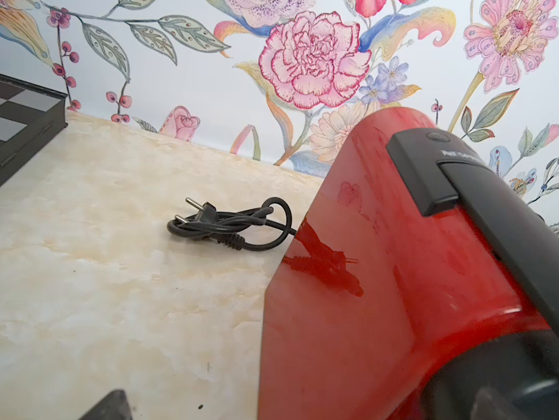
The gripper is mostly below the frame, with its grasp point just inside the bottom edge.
Measured from the camera, the red machine at 376,287 is 156 mm away.
The lateral correction needed for the red machine at 376,287 is to the right.
